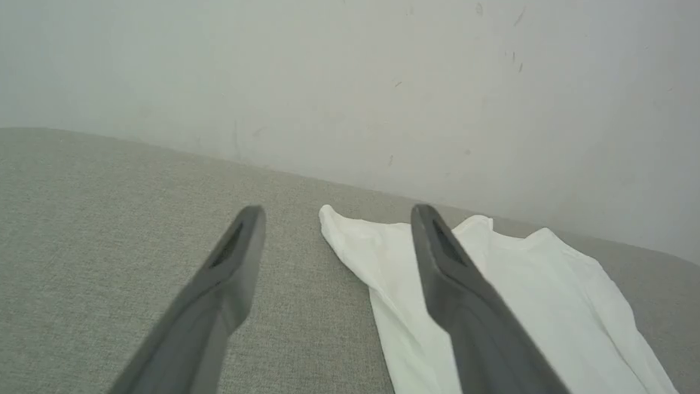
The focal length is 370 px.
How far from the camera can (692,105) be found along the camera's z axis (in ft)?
1.955

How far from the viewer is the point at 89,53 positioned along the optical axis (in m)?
0.518

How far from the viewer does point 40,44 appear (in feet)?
1.663

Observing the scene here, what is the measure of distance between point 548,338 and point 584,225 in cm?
51.7

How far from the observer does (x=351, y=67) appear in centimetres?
54.4

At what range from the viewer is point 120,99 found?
0.556m

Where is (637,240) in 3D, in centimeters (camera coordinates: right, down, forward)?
(58.3, 8.9, 74.8)

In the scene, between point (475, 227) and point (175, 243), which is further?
point (475, 227)

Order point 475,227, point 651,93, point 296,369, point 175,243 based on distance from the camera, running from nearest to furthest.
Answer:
point 296,369 < point 175,243 < point 475,227 < point 651,93

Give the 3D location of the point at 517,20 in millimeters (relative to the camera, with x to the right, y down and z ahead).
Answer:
(245, -258, 517)

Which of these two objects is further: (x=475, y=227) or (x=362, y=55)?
(x=362, y=55)

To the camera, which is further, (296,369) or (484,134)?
(484,134)

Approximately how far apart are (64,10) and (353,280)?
0.546 m

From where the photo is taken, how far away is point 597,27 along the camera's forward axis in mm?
525

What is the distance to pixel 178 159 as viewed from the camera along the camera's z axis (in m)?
0.434

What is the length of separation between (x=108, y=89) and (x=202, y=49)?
162 mm

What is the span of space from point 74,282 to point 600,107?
0.719 metres

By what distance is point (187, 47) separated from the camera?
0.520 meters

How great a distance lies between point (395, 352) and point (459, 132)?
43.8 centimetres

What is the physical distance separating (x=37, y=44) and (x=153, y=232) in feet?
1.429

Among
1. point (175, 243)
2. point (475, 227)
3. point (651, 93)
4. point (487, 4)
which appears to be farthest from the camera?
point (651, 93)

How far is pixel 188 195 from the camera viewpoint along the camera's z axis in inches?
14.43

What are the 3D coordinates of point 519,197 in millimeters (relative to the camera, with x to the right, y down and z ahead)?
(310, 0, 680)
